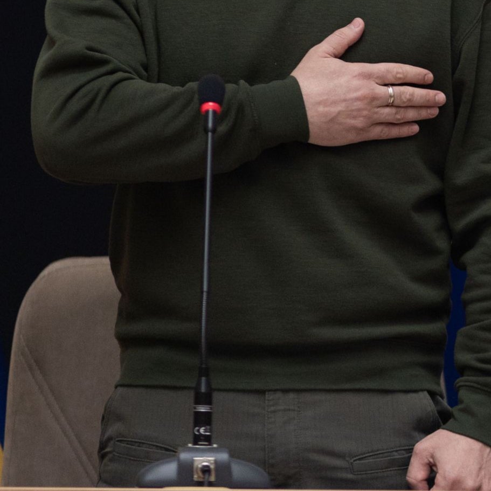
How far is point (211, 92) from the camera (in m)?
5.19
